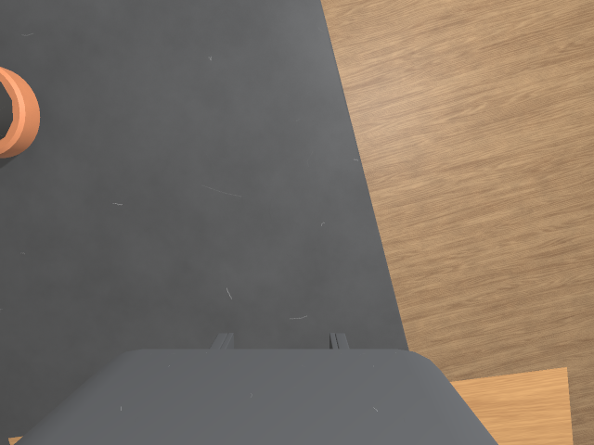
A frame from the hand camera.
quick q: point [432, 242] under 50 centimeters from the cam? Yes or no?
no

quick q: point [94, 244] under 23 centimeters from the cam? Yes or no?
no

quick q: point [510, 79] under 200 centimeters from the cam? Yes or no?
yes

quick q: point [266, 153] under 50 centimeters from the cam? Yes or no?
yes

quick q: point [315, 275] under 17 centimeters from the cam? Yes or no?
no

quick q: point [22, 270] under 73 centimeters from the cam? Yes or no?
yes

